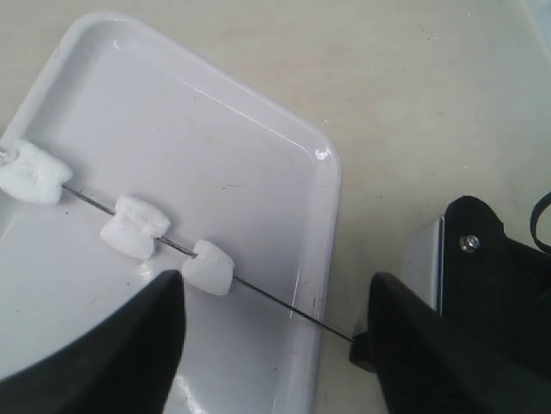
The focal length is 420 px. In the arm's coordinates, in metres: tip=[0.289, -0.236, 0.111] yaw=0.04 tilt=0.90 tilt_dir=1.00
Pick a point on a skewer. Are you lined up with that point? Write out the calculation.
Skewer: at (275, 300)
Where the gripper would land if it went straight down: (137, 315)
Error right in the image ≈ 0.080 m
Error up in the image ≈ 0.011 m
Image right, in the arm's axes = (cos(yaw), sin(yaw)) = (cos(0.04), sin(0.04)) = (0.999, 0.040)
Image up, in the arm's axes = (-sin(yaw), cos(yaw)) = (-0.040, 0.999)
Move = error right · image right + error up · image up = 0.080 · (0.999, 0.040) + 0.011 · (-0.040, 0.999) = (0.079, 0.014) m
Goal = tip + move = (0.289, -0.236) + (0.079, 0.014) = (0.368, -0.222) m
Distance to move = √(0.079² + 0.014²) = 0.080 m
Lined up (within 0.02 m)? 0.080 ≥ 0.02, so no
